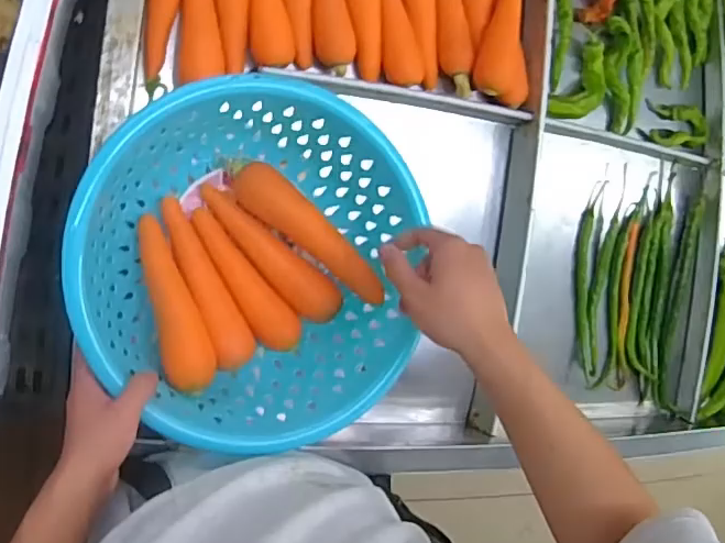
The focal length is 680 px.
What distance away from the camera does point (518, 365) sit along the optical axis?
486 millimetres

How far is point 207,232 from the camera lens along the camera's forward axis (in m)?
0.619

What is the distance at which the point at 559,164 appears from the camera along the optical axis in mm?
909

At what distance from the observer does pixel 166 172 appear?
61.1cm

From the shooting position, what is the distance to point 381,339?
62.0 cm

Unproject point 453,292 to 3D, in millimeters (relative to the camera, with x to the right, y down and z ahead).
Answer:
(69, 16, 514)

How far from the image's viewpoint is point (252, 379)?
0.648 meters

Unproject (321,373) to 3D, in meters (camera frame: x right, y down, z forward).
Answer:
(-0.039, 0.098, 0.646)

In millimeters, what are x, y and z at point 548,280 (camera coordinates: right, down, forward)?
(248, 13, 873)

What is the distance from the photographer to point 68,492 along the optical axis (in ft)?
1.485

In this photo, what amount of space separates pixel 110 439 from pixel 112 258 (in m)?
0.176

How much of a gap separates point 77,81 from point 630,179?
74.8 cm

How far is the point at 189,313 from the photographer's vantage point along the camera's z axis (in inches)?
22.91

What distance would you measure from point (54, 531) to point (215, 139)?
1.223 ft

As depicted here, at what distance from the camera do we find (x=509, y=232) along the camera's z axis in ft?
2.706
